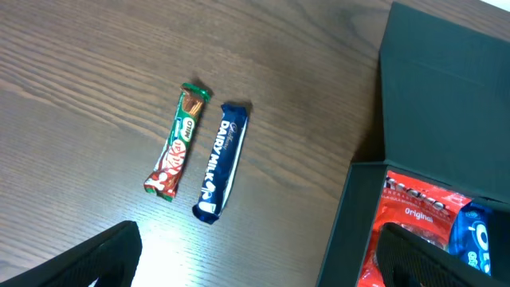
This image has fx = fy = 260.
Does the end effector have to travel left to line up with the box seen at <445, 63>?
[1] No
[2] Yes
[1] No
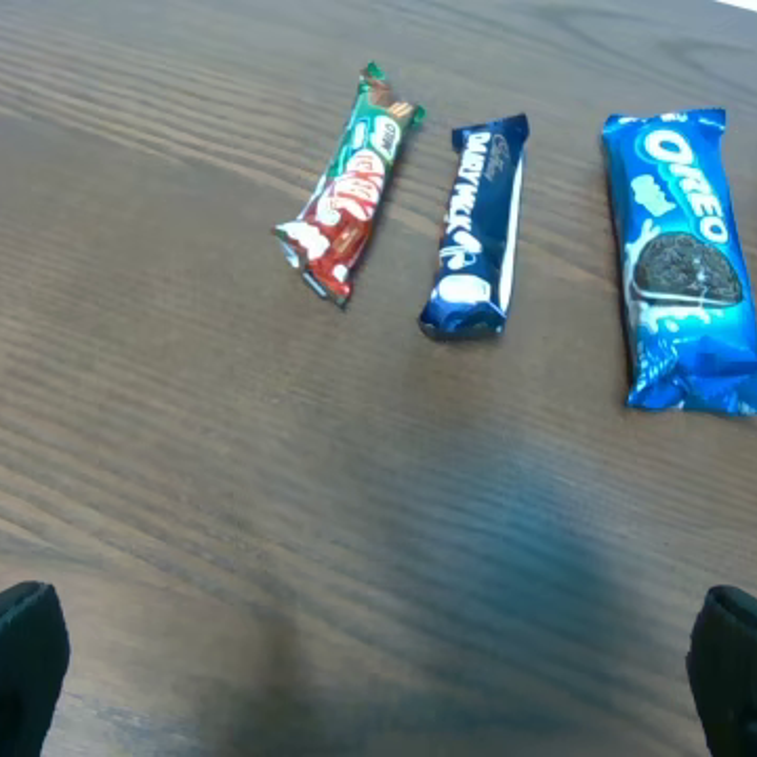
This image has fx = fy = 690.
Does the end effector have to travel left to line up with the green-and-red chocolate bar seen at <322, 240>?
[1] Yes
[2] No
[1] Yes
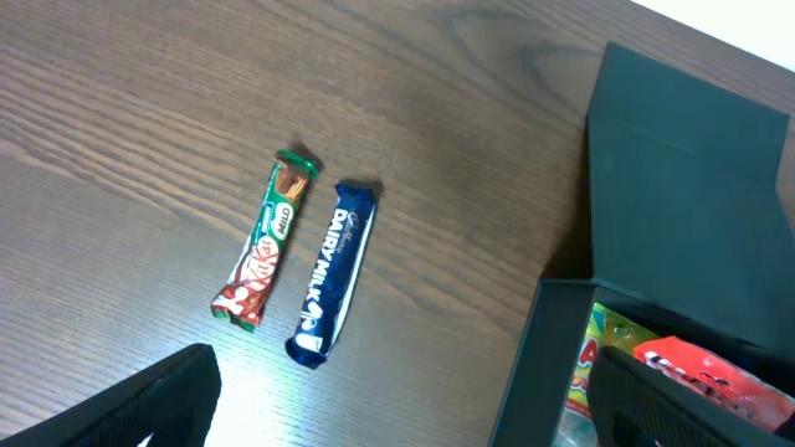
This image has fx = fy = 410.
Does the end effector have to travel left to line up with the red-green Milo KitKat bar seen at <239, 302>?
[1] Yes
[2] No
[1] Yes
